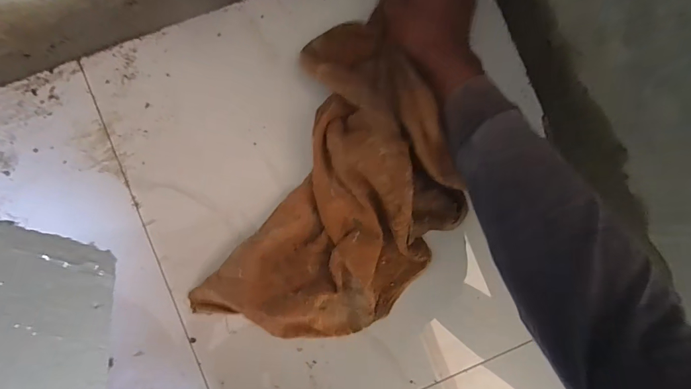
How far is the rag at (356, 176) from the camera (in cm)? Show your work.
Edges: (405, 57), (276, 337)
True size ~ 31.9 cm
Size in the image = sqrt((405 - 276)**2 + (337 - 57)**2) = 308 px
Focal length ~ 370 px
Distance = focal length * true size / size in the image = 370 * 31.9 / 308 = 38.3 cm
